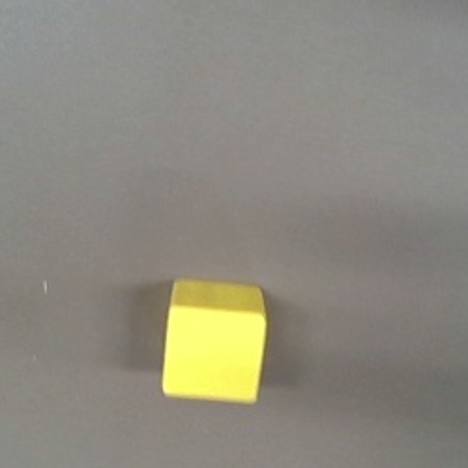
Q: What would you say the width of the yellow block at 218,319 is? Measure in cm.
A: 4.9
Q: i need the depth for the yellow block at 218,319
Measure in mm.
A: 370
